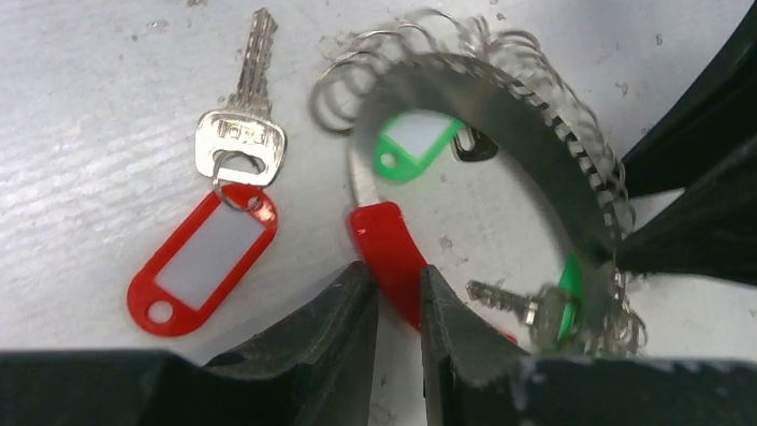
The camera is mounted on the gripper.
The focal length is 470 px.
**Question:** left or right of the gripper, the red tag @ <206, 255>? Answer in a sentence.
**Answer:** Aligning the TCP with the red tag @ <206, 255> requires a shift to the left.

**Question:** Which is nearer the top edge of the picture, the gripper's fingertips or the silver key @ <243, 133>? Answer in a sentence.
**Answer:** The silver key @ <243, 133> is nearer the top of the picture than the gripper's fingertips.

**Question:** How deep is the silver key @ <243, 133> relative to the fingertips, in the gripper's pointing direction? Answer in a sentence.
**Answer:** Along the tool axis, the silver key @ <243, 133> sits beyond the tool tip by 24 mm.

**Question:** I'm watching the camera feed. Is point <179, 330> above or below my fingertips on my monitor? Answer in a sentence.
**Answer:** In the image, point <179, 330> is below the fingertips.

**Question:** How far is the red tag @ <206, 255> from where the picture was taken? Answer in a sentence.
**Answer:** The range from the camera to the red tag @ <206, 255> is 131 mm.

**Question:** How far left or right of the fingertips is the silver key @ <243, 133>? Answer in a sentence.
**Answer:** For the fingers to line up with the silver key @ <243, 133>, the hand should shift 45 mm left.

